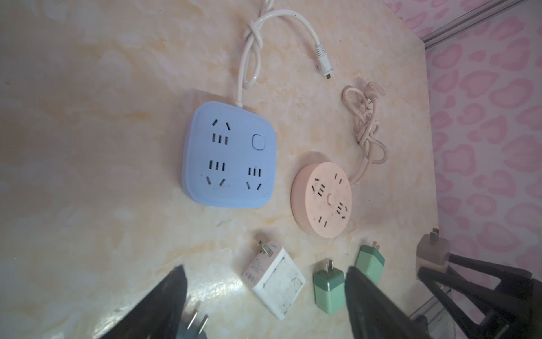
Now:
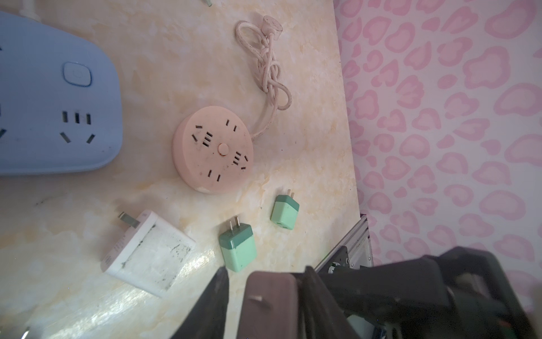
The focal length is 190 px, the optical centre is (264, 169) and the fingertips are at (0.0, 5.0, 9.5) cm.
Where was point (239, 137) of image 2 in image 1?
[342, 189]
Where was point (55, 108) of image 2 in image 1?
[246, 166]
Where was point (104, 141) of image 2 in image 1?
[265, 188]
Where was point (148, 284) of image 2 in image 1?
[274, 306]
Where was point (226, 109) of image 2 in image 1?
[336, 165]
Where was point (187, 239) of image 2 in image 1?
[301, 274]
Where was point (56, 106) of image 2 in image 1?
[246, 164]
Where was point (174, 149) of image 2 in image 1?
[294, 194]
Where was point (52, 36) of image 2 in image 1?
[251, 118]
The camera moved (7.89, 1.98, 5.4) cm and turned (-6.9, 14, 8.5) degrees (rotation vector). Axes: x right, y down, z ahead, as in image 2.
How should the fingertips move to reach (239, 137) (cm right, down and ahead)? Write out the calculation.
In image 1: (342, 189)
Lens distortion: small
Corrected for the turn = (342, 189) rotated by (6.9, -14, -8.5) degrees = (292, 158)
Shift in x = 292 - 239 = 53 px
Pixels from centre = 292 - 264 = 28 px
Depth = (focal length · move right - pixels from centre · move ahead) / shift = (190 · 7.89 - 28 · 5.4) / 53 = (1499.1 - 151.2) / 53 = 1347.9 / 53 = 25.4 cm
Right of the camera ≈ -3.4 cm
Down from the camera ≈ -4.0 cm
From the fingertips = (right, down, depth) - fingertips = (-3.4, -4.0, 25.4) - (0.0, 5.0, 9.5) = (-3.4, -9.0, 15.9) cm
Would closing now pinch that exact spot? no
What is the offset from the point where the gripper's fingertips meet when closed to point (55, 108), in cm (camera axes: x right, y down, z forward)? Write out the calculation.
In image 1: (246, 166)
Lens distortion: small
Corrected for the turn = (246, 166) rotated by (6.9, -14, -8.5) degrees = (195, 149)
Shift in x = 195 - 55 = 140 px
Pixels from centre = 195 - 264 = -69 px
Depth = (focal length · move right - pixels from centre · move ahead) / shift = (190 · 7.89 - (-69) · 5.4) / 140 = (1499.1 - (-372.6)) / 140 = 1871.7 / 140 = 13.4 cm
Right of the camera ≈ -14.8 cm
Down from the camera ≈ -4.0 cm
From the fingertips = (right, down, depth) - fingertips = (-14.8, -4.0, 13.4) - (0.0, 5.0, 9.5) = (-14.8, -9.0, 3.9) cm
Would closing now pinch that exact spot? no
